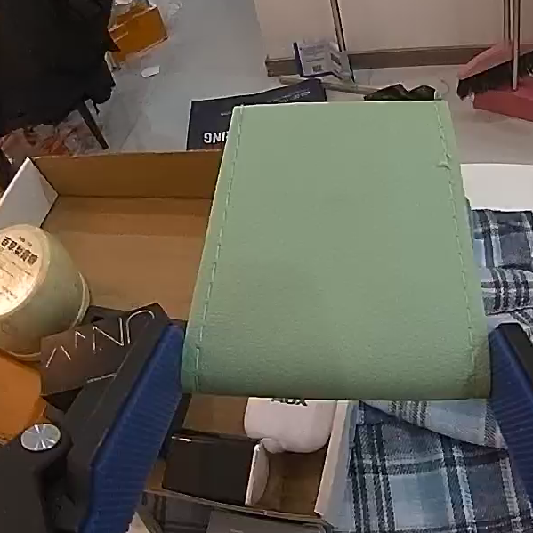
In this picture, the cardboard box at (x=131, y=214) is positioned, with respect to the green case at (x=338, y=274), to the left.
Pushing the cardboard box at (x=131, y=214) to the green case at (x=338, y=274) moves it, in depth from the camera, closer
